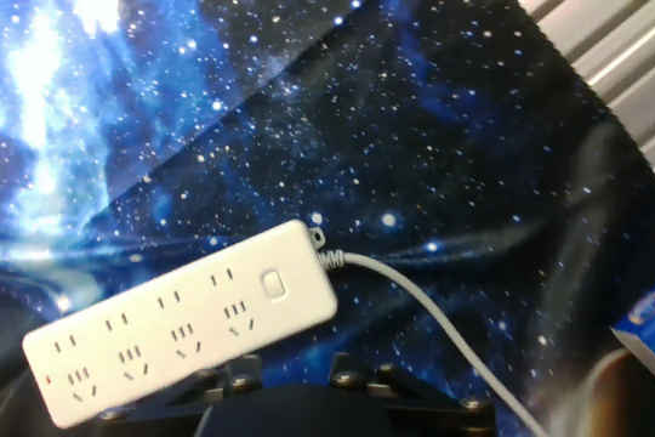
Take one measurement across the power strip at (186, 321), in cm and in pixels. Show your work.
Physical span ≈ 22.0 cm
Opposite edges: (38, 383), (319, 266)
Span in the image = √((319 − 38)² + (383 − 266)²) = 304 px
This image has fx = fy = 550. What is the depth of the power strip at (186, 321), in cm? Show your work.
Depth = focal length × physical span / span in the image = 550 × 22.0 / 304 = 39.8 cm
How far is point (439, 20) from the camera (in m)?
0.409
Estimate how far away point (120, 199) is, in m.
0.425
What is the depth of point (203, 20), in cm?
42.2
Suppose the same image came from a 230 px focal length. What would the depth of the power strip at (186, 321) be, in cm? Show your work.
Depth = focal length × physical span / span in the image = 230 × 22.0 / 304 = 16.6 cm
